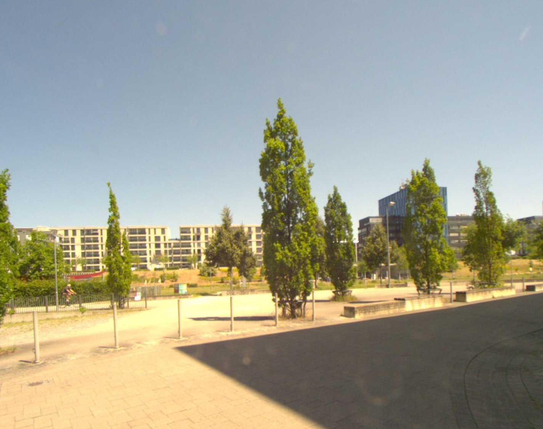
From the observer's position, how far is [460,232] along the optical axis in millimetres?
37319

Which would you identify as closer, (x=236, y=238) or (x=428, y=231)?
(x=428, y=231)

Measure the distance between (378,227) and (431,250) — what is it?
26137mm

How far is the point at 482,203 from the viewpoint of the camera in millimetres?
22732

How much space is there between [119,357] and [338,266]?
602 inches

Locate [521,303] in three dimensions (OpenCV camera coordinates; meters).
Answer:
(12.10, 4.31, 16.66)

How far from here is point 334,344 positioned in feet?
24.2

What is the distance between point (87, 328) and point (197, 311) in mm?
6239

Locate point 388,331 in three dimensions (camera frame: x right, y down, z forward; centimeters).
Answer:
(321, 317, 911)

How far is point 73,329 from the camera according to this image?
11.8 m

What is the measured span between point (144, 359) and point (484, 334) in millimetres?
8088

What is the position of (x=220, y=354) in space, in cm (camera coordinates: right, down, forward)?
(-108, 294, 692)

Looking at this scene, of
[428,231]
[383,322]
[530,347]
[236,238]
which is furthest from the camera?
[236,238]

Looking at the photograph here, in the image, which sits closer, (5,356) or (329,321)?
(5,356)

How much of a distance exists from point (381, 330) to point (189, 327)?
624 centimetres

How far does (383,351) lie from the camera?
21.8ft

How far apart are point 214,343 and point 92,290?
27.3m

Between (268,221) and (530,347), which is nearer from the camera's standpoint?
(530,347)

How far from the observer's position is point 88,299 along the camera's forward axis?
99.6 feet

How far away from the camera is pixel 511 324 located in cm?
986

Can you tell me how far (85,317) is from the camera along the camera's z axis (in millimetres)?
17581

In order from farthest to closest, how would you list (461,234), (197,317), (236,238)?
(461,234)
(236,238)
(197,317)

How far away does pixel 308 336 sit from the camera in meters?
8.68
